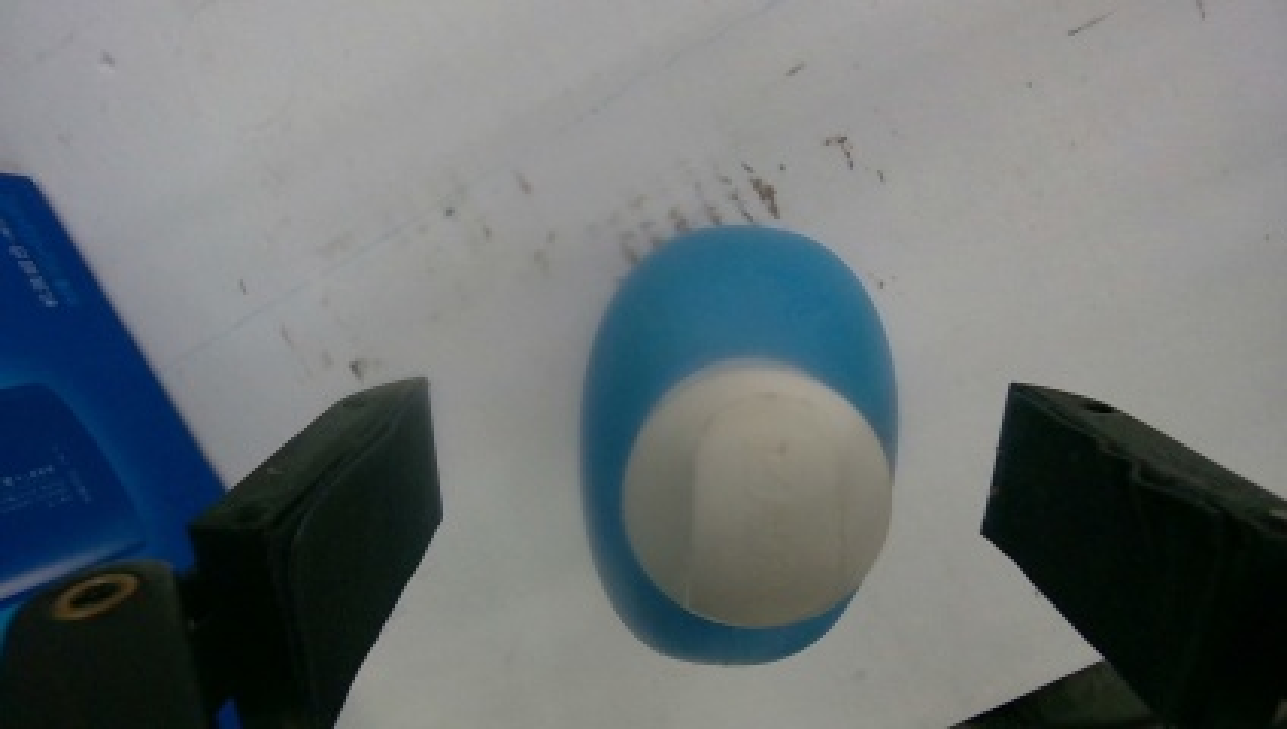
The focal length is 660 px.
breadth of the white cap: 3.1 cm.
